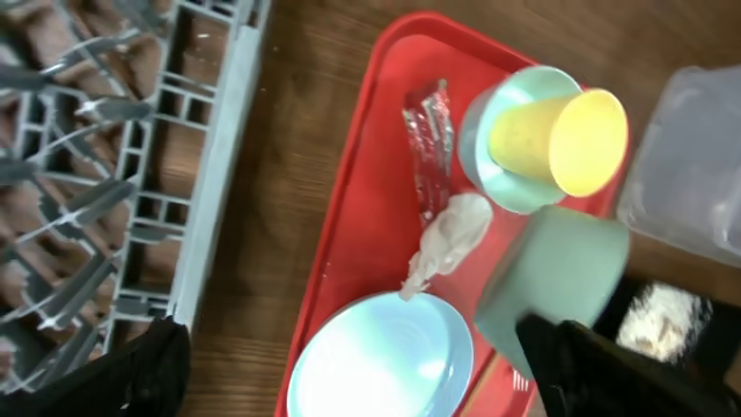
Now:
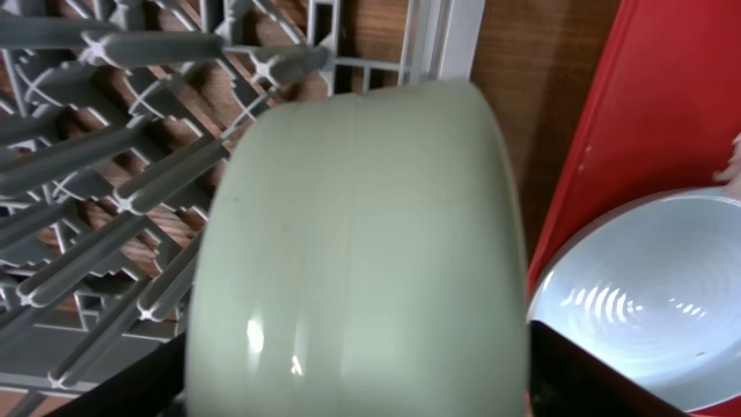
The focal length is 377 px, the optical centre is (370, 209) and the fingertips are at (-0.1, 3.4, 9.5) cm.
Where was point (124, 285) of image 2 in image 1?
out of view
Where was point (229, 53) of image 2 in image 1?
[38, 175]
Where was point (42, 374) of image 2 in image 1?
out of view
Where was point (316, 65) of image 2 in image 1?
[122, 196]
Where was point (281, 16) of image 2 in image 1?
[95, 156]
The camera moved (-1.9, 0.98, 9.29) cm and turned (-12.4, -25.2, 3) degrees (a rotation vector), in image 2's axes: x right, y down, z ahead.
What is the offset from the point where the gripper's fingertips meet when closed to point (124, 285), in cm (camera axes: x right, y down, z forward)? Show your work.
In image 1: out of view, so can't triangulate
Estimated depth: about 26.5 cm
Right of the camera: about -17.5 cm
Down from the camera: about 5.4 cm
From the fingertips = (right, down, depth) - fingertips = (-17.5, 5.4, 26.5) - (-0.1, 3.4, 9.5) = (-17.4, 2.0, 17.0) cm
Would the fingertips close on that exact spot? no
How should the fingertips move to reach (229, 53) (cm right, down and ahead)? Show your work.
In image 1: (38, 175)
Lens distortion: small
Corrected for the turn = (38, 175) rotated by (12.4, 25.2, -3) degrees = (252, 117)
Parallax in y = 117 - 53 = 64 px
Pixels from centre = 117 - 209 = -92 px
Depth = (focal length * move down - pixels from centre * move ahead) / parallax = (377 * 0.98 - (-92) * 9.29) / 64 = (369.46 - (-854.68)) / 64 = 1224.14 / 64 = 19.1 cm
Right of the camera = (x - centre x) * depth / focal length = (229 - 370) * 19.1 / 377 = -7.1 cm
Down from the camera = (y - centre y) * depth / focal length = (53 - 209) * 19.1 / 377 = -7.9 cm
From the fingertips = (right, down, depth) - fingertips = (-7.1, -7.9, 19.1) - (-0.1, 3.4, 9.5) = (-7.0, -11.3, 9.6) cm
Would the fingertips close on that exact spot? no
